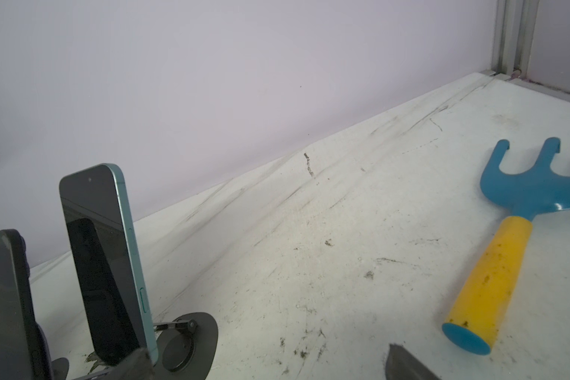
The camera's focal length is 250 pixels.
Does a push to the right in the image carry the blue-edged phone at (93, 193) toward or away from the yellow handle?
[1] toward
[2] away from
[1]
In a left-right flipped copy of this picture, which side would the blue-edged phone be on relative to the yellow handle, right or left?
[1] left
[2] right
[2]
